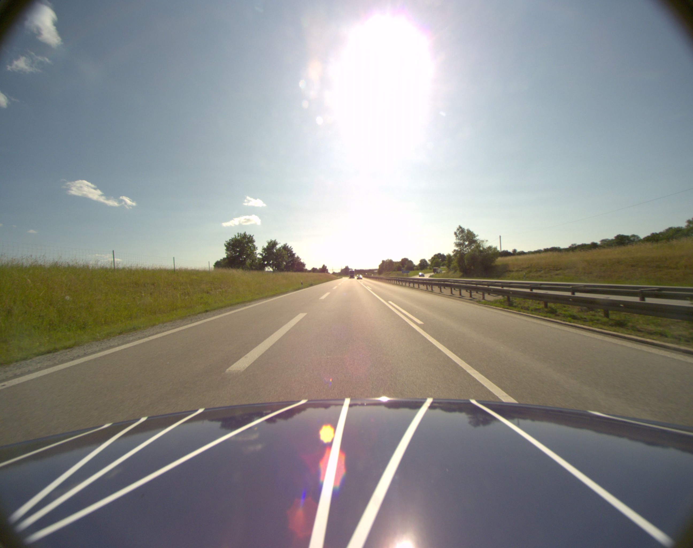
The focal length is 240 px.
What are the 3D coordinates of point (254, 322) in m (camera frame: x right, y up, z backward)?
(-3.48, -1.70, -9.08)

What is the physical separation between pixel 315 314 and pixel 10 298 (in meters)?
10.6

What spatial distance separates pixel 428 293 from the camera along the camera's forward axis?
19.1 metres

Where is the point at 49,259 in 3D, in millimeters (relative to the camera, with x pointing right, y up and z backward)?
(-14252, 828, -11617)

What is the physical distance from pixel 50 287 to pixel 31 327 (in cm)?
336

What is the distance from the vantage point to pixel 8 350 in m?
6.75

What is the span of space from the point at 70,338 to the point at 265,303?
8.42m

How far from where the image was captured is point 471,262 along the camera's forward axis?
1887 inches

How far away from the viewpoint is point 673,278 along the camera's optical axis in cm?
1910

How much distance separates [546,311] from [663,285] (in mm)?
16987

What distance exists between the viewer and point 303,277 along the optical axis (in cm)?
5653

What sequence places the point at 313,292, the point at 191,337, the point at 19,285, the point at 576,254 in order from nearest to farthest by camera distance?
the point at 191,337
the point at 19,285
the point at 313,292
the point at 576,254

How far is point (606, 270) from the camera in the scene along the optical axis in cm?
2501

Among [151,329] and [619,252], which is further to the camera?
[619,252]

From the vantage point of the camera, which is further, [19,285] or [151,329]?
[19,285]

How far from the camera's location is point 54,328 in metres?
8.29

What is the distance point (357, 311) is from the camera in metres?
11.0

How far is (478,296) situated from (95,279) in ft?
68.1

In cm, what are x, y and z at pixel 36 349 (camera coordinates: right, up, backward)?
(-900, -209, -703)

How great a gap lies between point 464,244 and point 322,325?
54.9 meters

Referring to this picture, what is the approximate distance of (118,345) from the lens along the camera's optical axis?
254 inches

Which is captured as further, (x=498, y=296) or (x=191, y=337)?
(x=498, y=296)

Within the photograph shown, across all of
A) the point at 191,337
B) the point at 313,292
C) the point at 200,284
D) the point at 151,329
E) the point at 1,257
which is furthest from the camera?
the point at 313,292
